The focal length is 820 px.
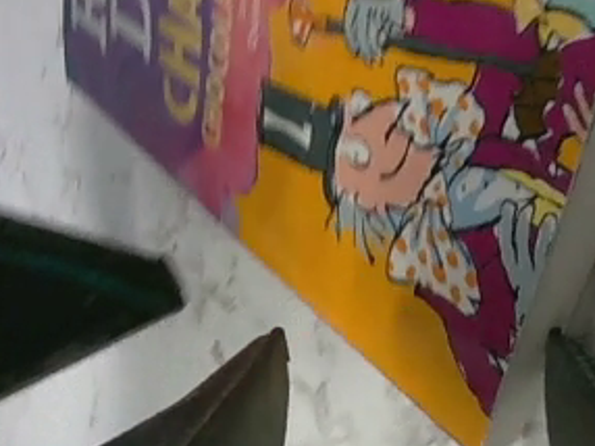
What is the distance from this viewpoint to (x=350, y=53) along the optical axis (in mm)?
157

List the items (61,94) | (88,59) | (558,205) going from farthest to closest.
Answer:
(61,94) → (88,59) → (558,205)

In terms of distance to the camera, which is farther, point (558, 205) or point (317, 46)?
point (317, 46)

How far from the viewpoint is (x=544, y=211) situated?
126mm

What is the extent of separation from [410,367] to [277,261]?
47mm

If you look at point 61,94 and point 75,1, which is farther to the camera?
point 61,94

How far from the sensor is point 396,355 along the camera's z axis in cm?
16.4

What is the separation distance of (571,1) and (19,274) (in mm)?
126

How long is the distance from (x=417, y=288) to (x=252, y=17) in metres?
0.07

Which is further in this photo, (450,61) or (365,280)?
(365,280)

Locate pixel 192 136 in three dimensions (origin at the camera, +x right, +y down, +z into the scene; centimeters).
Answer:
(-2.6, -2.2, 21.5)

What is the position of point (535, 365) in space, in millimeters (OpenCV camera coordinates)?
(44, 27, 146)

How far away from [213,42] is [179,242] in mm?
81

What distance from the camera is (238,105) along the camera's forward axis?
194 millimetres

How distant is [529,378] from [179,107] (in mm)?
117

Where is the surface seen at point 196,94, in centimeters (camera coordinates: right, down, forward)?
(-2.4, -3.2, 20.9)

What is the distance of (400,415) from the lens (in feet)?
0.61

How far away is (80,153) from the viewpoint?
0.31 metres

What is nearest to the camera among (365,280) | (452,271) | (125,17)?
(452,271)

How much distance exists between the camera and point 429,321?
0.504 feet

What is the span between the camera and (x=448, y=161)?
0.466 ft

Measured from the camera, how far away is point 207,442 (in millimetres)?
97

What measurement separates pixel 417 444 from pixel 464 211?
0.219ft
